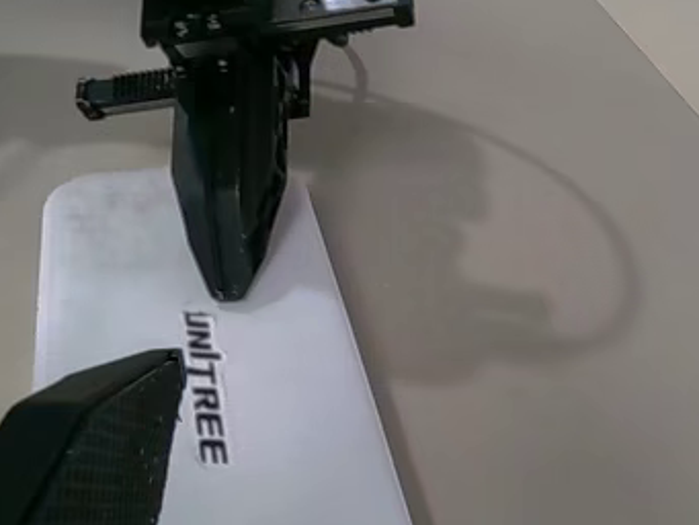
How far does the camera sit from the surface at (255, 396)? 231 mm
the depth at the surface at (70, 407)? 75 mm
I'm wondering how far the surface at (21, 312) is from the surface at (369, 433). 122 mm
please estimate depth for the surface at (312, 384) 236 mm
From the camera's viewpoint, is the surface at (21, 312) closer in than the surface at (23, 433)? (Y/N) N
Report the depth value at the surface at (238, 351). 241 mm
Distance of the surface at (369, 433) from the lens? 226 mm
